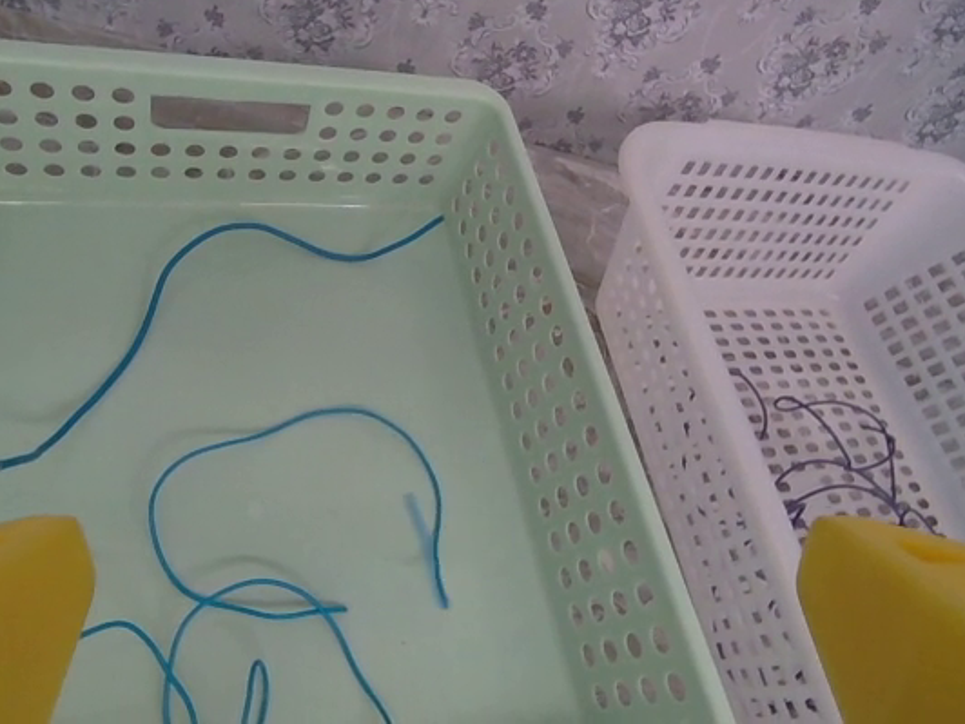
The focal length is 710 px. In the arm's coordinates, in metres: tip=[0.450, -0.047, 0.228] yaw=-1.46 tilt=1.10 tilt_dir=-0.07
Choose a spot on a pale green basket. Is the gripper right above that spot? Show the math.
Pale green basket: at (543, 396)
Spot straight below the gripper: (260, 707)
Error right in the picture ≈ 0.098 m
Error up in the picture ≈ 0.115 m
Picture right, in the arm's axes = (cos(yaw), sin(yaw)) = (cos(-1.46), sin(-1.46)) = (0.111, -0.994)
Picture up, in the arm's axes = (-sin(yaw), cos(yaw)) = (0.994, 0.111)
Move = error right · picture right + error up · picture up = 0.098 · (0.111, -0.994) + 0.115 · (0.994, 0.111) = (0.125, -0.085) m
New position = tip + move = (0.450, -0.047) + (0.125, -0.085) = (0.575, -0.132) m
Length of the move = √(0.125² + (-0.085)²) = 0.151 m
Lined up (within 0.02 m)? 0.151 ≥ 0.02, so no
